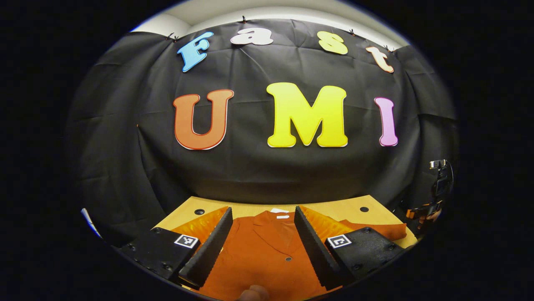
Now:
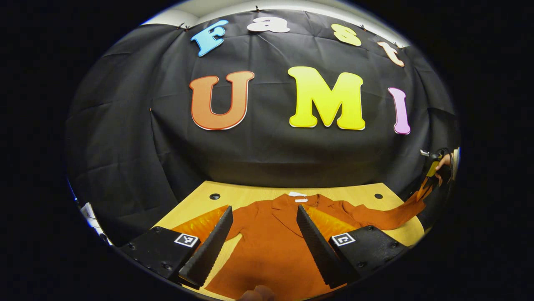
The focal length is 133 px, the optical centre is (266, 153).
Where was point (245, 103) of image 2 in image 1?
[224, 123]
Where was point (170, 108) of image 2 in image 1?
[156, 125]
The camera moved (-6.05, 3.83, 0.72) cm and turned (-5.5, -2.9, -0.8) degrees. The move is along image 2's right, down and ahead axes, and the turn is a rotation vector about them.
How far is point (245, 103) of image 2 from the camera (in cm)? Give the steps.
In image 1: (224, 123)
Lens distortion: too large to triangulate
Depth ≈ 51.2 cm
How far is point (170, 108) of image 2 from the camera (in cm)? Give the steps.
In image 1: (156, 125)
Lens distortion: too large to triangulate
Depth ≈ 51.5 cm
